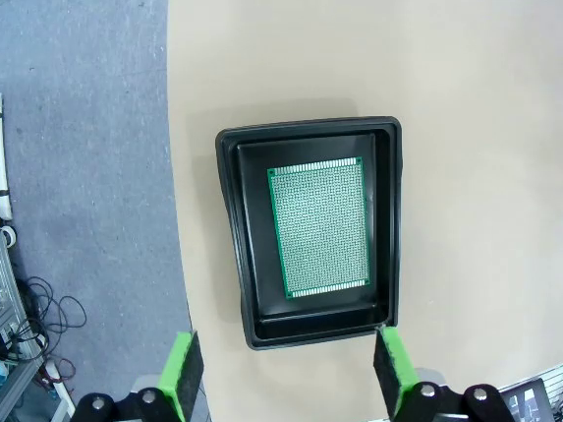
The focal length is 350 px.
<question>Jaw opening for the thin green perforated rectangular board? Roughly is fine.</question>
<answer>Maybe 8 centimeters.</answer>
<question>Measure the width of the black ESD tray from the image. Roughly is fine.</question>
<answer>Something like 13 centimeters.</answer>
